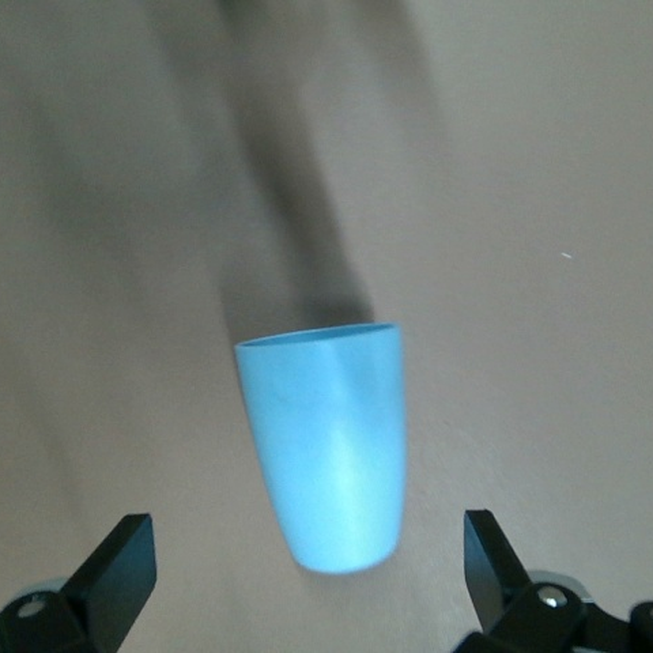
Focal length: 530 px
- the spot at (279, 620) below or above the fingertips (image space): below
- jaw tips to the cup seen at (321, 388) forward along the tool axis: 49 mm
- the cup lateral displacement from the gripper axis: 2 mm right
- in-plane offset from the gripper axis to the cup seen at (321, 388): 2 mm right and 31 mm up
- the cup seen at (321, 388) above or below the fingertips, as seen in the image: above
